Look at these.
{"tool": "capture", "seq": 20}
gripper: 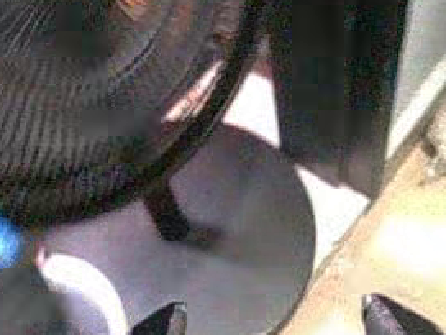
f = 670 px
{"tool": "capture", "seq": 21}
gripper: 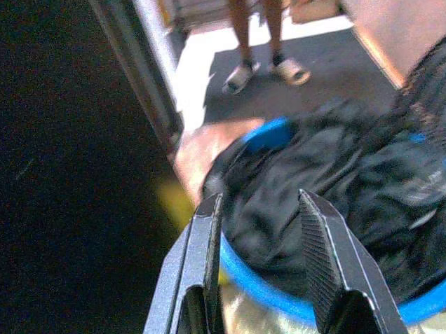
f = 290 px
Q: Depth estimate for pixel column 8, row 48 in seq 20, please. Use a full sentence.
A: Looking through the camera, pixel column 8, row 48 in seq 20 is about 40.9 centimetres away.
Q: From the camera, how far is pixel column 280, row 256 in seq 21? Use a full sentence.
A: Pixel column 280, row 256 in seq 21 sits 29.0 centimetres from the camera.
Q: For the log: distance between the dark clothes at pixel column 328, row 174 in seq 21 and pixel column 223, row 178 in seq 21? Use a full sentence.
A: As the crow flies, the dark clothes at pixel column 328, row 174 in seq 21 to pixel column 223, row 178 in seq 21 is 12.6 centimetres.
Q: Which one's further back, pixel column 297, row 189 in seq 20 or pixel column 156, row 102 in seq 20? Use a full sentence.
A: As for pixel column 297, row 189 in seq 20 and pixel column 156, row 102 in seq 20, the farther away is pixel column 297, row 189 in seq 20.
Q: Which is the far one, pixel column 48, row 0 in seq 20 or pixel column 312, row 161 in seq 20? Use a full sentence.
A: Comparing pixel column 48, row 0 in seq 20 with pixel column 312, row 161 in seq 20, the object at greater depth is pixel column 312, row 161 in seq 20.
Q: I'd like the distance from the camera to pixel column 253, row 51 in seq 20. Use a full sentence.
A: Relative to the camera, pixel column 253, row 51 in seq 20 sits at a depth of 54.1 centimetres.
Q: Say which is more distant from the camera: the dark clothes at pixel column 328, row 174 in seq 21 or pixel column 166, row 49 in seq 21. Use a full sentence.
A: Of the dark clothes at pixel column 328, row 174 in seq 21 and pixel column 166, row 49 in seq 21, the one sitting further away is pixel column 166, row 49 in seq 21.
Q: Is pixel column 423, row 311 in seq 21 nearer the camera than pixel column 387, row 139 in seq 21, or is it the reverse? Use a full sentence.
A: Measured from the camera, the closer of pixel column 423, row 311 in seq 21 and pixel column 387, row 139 in seq 21 is pixel column 423, row 311 in seq 21.
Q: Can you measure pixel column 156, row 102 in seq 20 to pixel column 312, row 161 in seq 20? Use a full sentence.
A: Between pixel column 156, row 102 in seq 20 and pixel column 312, row 161 in seq 20, the distance is 33.7 centimetres.
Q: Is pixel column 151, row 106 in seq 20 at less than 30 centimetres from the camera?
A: no
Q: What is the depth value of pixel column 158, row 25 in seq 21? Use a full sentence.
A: In camera coordinates, pixel column 158, row 25 in seq 21 has a depth of 104.7 centimetres.
